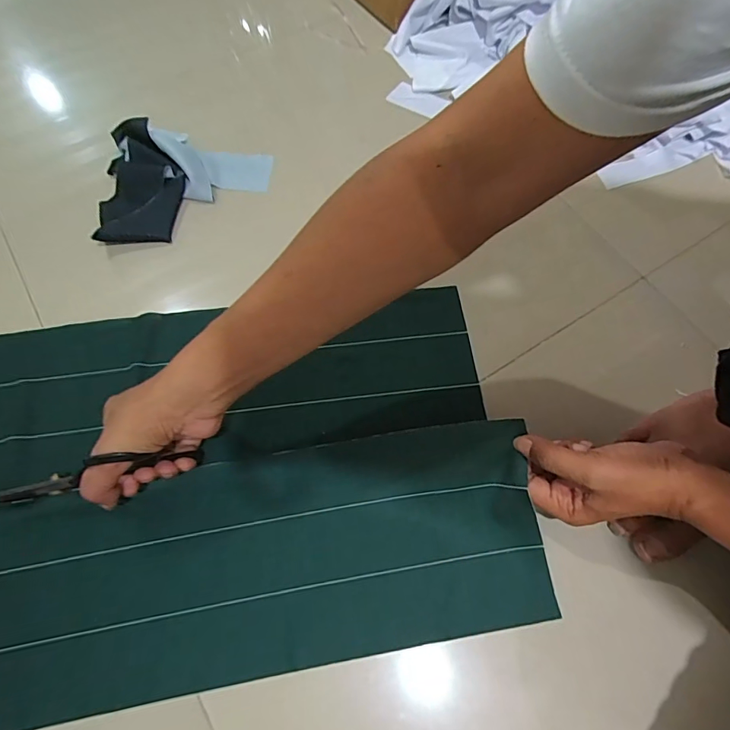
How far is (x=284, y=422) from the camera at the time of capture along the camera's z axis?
0.45 meters

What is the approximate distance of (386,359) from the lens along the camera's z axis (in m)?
0.48

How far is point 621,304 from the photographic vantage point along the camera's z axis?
0.52 meters

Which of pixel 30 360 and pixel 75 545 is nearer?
pixel 75 545

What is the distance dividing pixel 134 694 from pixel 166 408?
23.2 cm

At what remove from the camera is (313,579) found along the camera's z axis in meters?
0.40

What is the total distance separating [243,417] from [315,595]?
0.574 ft

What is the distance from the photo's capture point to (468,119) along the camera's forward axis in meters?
0.27

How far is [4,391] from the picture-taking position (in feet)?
1.48

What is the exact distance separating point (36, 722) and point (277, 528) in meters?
0.22

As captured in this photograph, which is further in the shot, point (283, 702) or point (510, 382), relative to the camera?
point (510, 382)

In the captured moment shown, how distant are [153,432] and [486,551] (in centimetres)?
29.9

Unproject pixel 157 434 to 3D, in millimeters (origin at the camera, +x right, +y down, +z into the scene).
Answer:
(-157, 53, 345)

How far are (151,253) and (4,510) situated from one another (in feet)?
0.97

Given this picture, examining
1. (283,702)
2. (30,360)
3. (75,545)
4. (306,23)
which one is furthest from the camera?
(306,23)

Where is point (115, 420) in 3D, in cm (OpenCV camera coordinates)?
(-18.8, 4.2, 34.4)

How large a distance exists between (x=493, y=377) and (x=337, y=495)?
0.652 feet

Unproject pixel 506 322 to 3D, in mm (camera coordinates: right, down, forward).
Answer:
(156, -48, 505)

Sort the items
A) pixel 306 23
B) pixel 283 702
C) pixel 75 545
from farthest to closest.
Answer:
pixel 306 23 → pixel 75 545 → pixel 283 702

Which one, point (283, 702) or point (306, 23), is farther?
point (306, 23)

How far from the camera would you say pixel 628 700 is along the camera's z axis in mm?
367

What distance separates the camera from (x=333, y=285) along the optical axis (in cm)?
31.0

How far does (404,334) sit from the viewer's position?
1.617 feet
